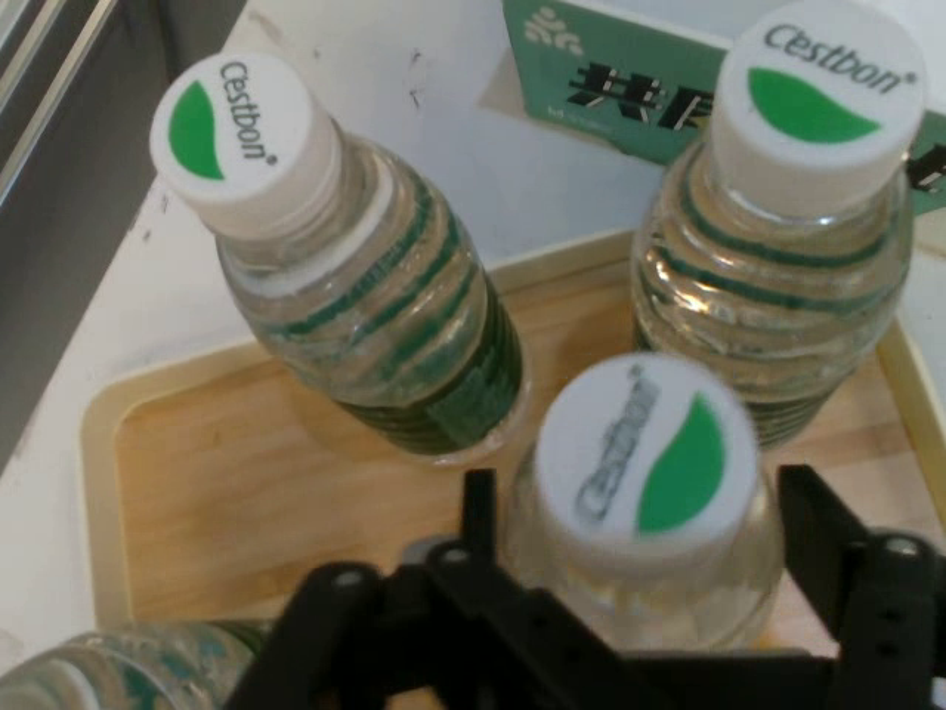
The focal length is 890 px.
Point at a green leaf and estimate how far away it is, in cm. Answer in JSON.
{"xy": [795, 110], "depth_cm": 14.2}
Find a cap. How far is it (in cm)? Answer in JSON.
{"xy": [822, 85], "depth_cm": 14.2}
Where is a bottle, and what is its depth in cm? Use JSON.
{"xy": [770, 252], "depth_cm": 16.6}
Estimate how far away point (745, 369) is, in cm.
20.1
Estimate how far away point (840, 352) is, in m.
0.196
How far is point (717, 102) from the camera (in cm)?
14.8
